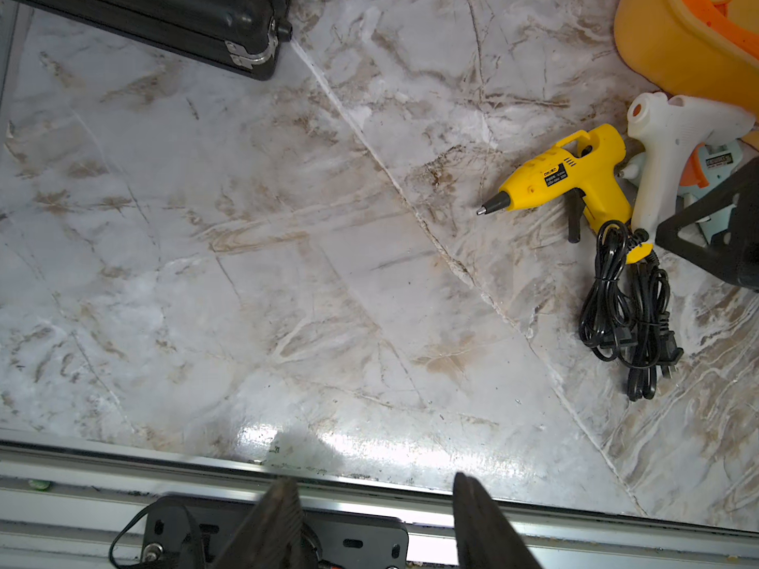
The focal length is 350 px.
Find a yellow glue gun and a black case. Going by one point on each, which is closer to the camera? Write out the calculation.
Yellow glue gun: pixel (557, 173), depth ~ 27.8 cm
Black case: pixel (216, 19), depth ~ 22.2 cm
Depths: 22.2 < 27.8
Answer: black case
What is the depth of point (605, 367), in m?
0.311
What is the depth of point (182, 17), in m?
0.224
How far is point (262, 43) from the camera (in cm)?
24.0
